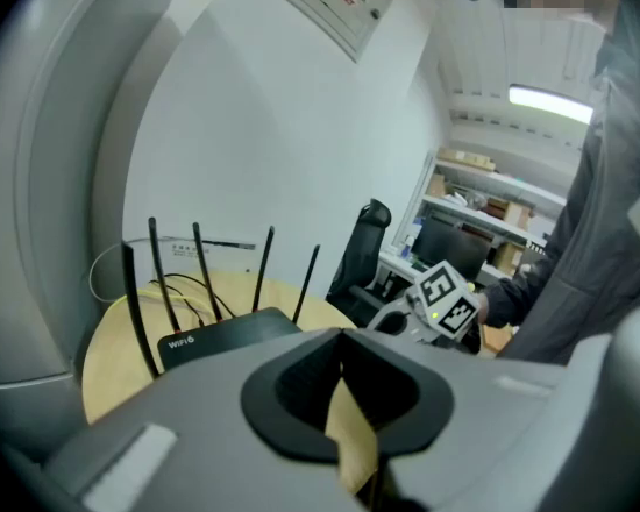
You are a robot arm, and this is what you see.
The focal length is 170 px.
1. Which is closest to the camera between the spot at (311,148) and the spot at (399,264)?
the spot at (311,148)
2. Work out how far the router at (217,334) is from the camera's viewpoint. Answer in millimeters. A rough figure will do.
263mm
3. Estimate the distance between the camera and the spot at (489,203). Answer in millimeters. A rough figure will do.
1406mm
